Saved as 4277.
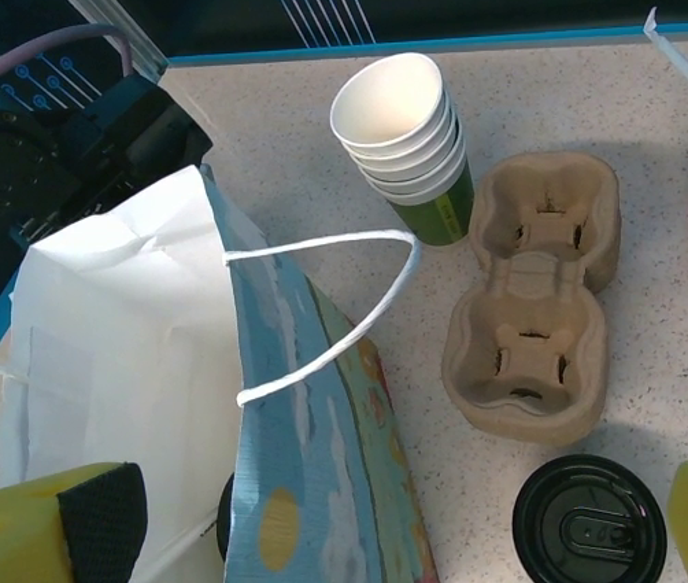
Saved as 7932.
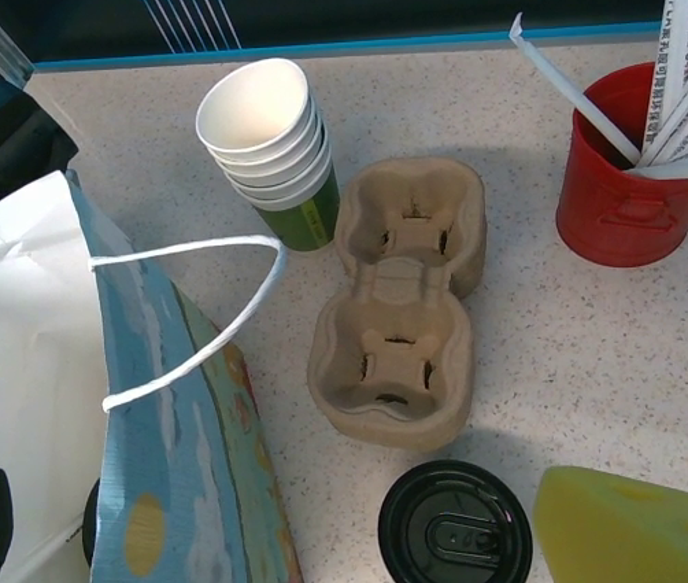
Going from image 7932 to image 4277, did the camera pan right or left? left
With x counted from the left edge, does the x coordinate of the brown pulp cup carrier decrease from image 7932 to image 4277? no
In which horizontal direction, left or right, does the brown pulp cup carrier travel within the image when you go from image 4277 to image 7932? left
